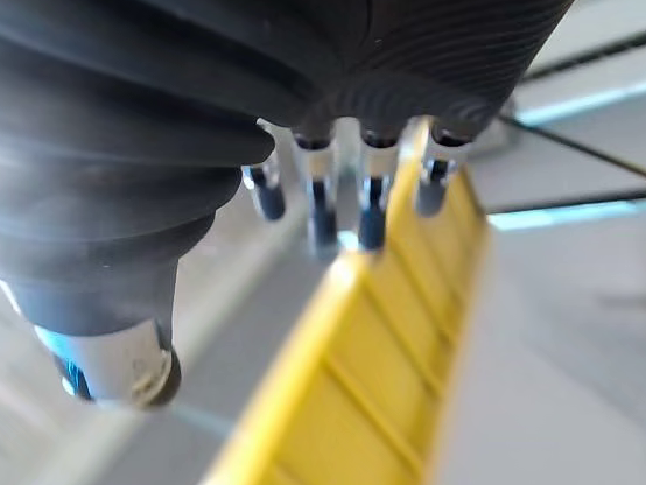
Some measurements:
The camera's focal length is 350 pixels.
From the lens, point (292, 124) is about 2.4in away.
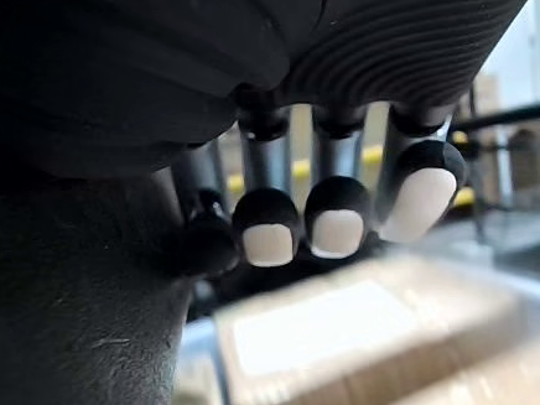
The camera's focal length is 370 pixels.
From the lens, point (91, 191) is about 2.8in away.
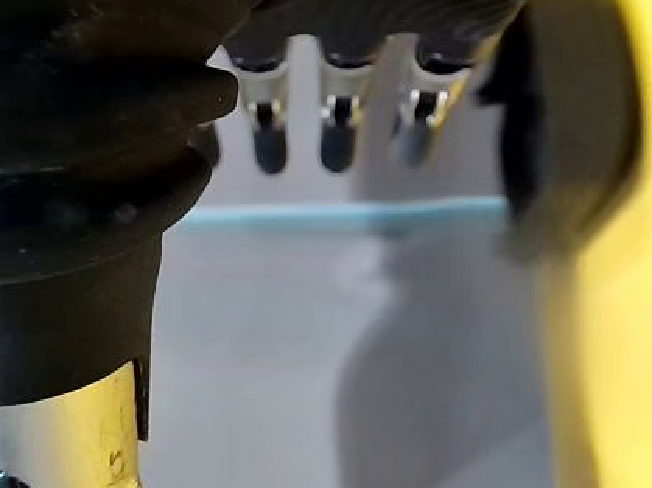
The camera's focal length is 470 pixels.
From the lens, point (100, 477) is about 2.9in away.
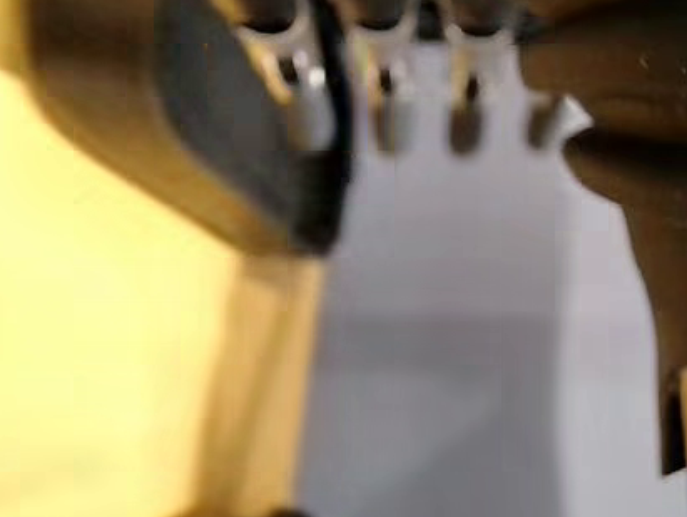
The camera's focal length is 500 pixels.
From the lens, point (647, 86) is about 1.8in away.
